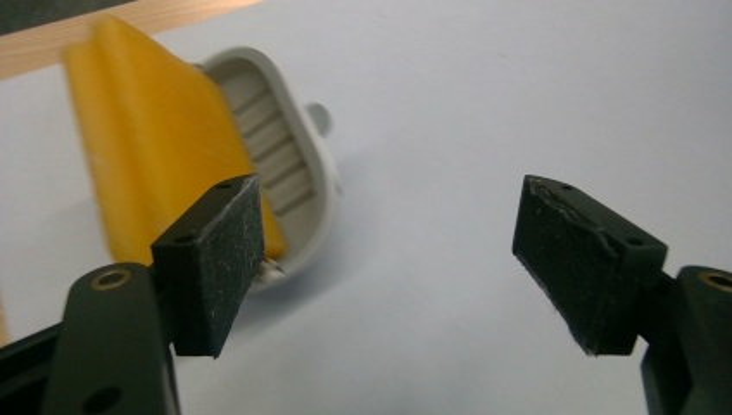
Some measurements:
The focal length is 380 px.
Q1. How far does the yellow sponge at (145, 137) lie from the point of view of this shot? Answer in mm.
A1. 136 mm

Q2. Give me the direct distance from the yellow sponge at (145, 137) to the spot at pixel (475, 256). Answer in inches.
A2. 7.1 in

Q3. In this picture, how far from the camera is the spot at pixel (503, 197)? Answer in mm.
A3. 246 mm

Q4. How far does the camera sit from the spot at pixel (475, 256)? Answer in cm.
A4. 22.7 cm

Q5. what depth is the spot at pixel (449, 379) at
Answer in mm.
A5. 197 mm

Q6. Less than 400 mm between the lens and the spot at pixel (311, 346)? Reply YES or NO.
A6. YES

